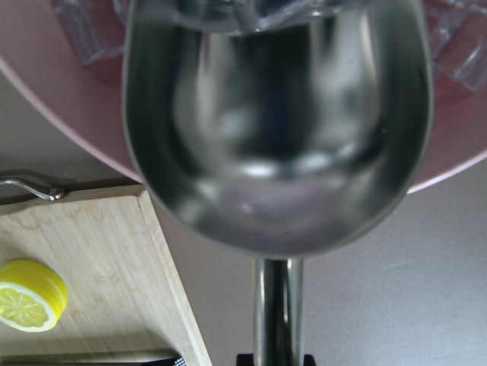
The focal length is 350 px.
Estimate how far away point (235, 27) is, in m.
0.124
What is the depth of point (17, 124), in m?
0.237
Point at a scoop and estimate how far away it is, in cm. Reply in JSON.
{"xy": [278, 139], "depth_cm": 12.2}
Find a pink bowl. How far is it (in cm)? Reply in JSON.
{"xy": [78, 97], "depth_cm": 15.8}
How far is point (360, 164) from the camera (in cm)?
12.2
